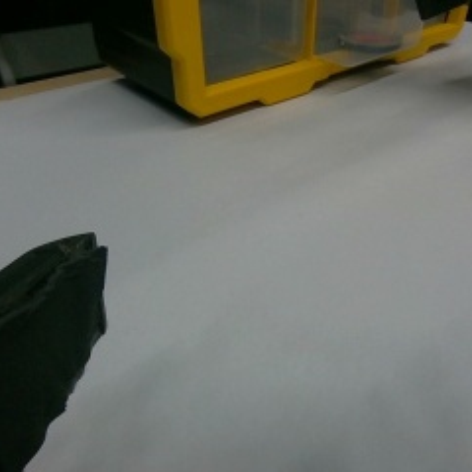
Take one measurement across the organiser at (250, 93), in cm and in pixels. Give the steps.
Real span ≈ 31.5 cm
Edge pixels: (103, 59), (410, 59)
Apparent span = 410 - 103 = 307 px
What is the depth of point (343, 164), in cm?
28.3
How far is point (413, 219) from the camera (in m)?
0.236
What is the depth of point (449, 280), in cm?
19.9
